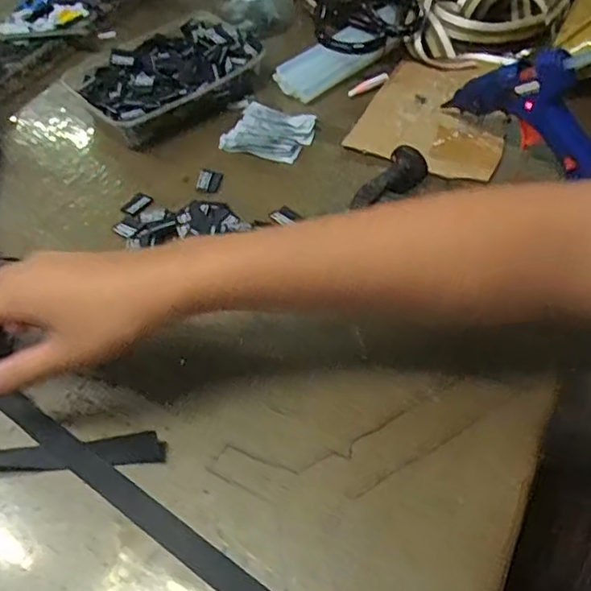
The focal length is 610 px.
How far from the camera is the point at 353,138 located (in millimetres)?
539

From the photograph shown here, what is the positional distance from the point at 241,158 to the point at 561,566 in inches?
15.89

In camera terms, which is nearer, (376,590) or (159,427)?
(376,590)

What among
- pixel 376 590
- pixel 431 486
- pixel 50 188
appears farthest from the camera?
pixel 50 188

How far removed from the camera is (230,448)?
36.4cm

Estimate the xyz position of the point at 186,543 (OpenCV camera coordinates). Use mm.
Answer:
(-60, 136, 332)

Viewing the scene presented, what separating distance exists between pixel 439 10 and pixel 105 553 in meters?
0.553

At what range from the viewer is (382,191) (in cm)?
46.4

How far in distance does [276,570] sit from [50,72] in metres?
0.552

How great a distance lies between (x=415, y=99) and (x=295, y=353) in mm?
292

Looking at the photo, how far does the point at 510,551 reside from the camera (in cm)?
31.9

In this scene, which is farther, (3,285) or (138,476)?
(138,476)

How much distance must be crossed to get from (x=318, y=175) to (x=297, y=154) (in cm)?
3.1

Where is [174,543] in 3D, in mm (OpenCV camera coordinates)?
(-66, 136, 333)

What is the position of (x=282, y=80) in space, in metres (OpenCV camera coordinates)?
(-0.013, -0.202, 0.573)

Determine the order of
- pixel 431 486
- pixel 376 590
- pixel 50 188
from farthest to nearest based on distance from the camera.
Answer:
pixel 50 188 > pixel 431 486 > pixel 376 590

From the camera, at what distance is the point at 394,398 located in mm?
377

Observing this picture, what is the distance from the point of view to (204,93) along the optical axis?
551 mm

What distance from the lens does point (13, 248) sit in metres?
0.478

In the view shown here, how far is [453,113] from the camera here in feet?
1.751

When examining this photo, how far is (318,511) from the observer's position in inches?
13.25

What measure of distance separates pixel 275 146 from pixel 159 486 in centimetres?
30.7

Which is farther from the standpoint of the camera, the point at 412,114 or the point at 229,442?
the point at 412,114
